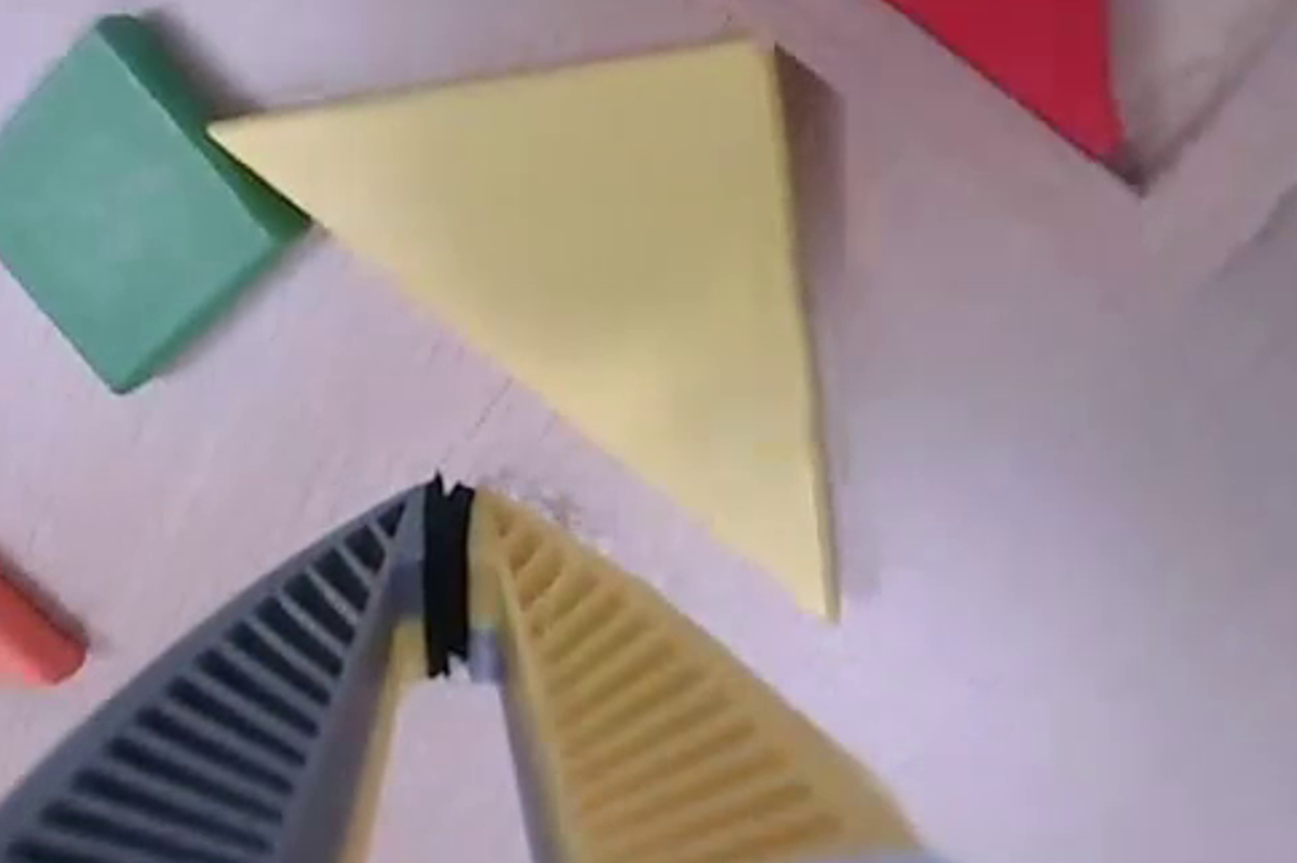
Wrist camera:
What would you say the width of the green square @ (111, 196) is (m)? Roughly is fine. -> 0.04
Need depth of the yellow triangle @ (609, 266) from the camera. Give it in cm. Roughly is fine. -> 15
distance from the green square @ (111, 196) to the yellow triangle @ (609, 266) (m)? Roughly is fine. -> 0.06
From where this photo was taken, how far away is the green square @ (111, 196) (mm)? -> 157
